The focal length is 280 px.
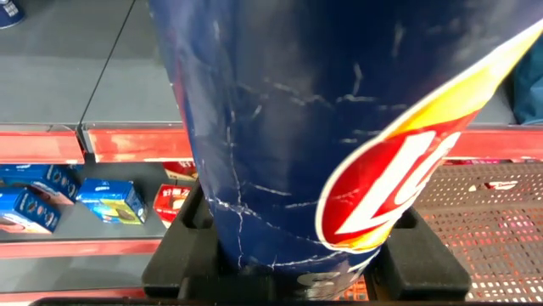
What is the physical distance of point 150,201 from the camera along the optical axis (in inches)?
25.66

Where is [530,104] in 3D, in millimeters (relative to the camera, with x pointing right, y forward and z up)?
(335, 355, 62)

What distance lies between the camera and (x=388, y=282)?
0.243 feet

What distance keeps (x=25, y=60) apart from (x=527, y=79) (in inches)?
25.94

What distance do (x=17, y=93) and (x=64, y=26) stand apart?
0.439 feet

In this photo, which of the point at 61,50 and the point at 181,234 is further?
the point at 61,50

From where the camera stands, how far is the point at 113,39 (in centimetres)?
39.5

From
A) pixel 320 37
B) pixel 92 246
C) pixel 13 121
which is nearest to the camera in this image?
pixel 320 37

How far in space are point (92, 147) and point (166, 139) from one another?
0.083 metres

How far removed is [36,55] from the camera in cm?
37.1

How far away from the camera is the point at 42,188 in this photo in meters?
0.581

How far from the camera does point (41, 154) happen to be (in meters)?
0.308

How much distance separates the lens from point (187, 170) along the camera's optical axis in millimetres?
652

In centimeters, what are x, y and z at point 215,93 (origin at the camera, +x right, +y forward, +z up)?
(-0.9, 4.4, 1.0)

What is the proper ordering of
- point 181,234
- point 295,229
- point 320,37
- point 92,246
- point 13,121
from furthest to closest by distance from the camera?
point 92,246 → point 13,121 → point 181,234 → point 295,229 → point 320,37

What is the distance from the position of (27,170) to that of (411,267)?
732 millimetres

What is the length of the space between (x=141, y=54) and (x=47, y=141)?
16.0cm

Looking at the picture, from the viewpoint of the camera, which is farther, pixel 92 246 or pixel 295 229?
pixel 92 246

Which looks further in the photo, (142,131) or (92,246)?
(92,246)

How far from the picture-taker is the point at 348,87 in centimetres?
3.9

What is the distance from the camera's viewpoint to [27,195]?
559mm

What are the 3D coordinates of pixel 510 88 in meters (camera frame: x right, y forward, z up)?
(0.335, 0.385, 0.090)

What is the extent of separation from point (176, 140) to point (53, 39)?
25.5 centimetres
